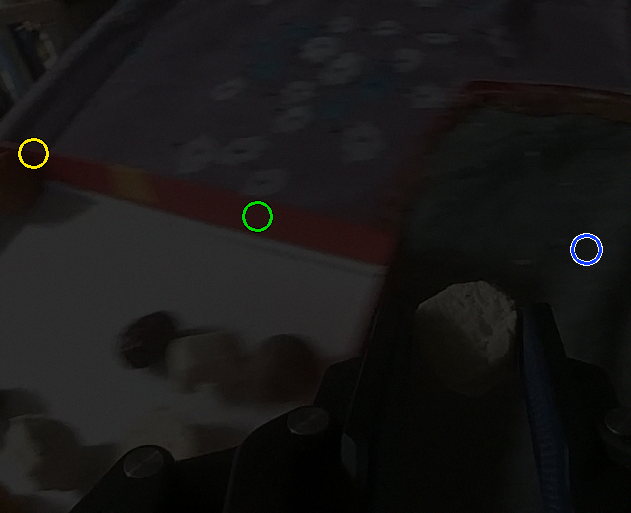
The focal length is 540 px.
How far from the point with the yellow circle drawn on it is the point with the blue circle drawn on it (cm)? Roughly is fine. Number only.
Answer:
29
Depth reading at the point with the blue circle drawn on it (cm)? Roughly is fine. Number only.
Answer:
20
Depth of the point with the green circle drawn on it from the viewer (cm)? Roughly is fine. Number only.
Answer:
22
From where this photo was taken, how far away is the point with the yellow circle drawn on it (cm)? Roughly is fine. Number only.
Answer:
28
